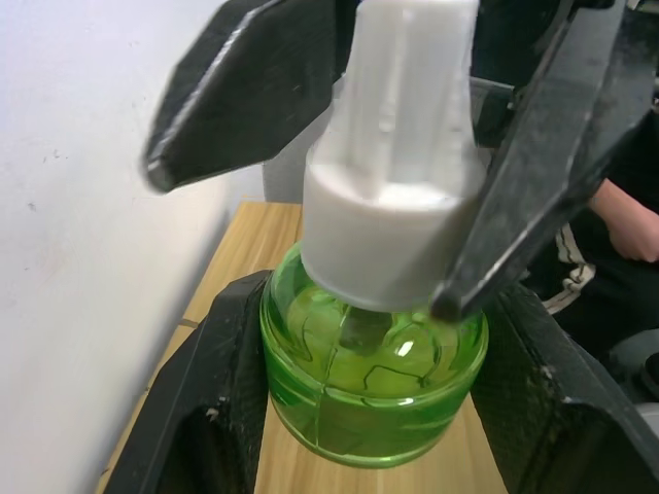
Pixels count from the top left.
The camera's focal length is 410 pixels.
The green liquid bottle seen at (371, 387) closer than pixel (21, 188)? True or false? true
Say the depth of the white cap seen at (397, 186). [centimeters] 5.3 centimeters
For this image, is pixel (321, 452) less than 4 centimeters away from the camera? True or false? false
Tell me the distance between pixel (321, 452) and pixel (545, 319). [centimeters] 4.6 centimeters
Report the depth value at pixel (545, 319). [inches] 2.7 inches
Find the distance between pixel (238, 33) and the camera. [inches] 2.2 inches
